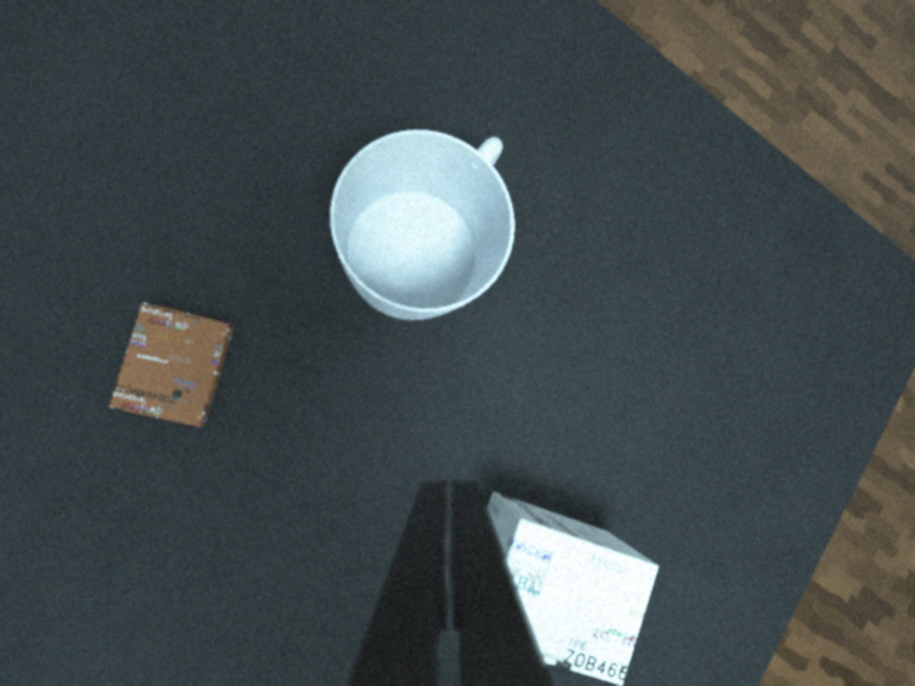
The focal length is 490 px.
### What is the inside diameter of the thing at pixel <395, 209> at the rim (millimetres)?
93

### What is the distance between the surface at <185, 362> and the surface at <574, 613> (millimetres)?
270

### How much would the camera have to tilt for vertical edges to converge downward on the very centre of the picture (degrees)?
11

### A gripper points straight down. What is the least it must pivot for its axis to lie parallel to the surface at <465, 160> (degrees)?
1

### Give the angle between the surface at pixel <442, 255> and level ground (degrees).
0

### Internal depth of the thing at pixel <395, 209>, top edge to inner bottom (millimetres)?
76

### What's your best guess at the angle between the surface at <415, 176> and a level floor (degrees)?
86

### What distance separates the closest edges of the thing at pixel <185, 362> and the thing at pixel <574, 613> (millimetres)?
189

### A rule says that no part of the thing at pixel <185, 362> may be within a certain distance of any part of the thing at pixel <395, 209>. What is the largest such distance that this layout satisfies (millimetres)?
78

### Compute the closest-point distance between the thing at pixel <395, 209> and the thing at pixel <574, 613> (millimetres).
123

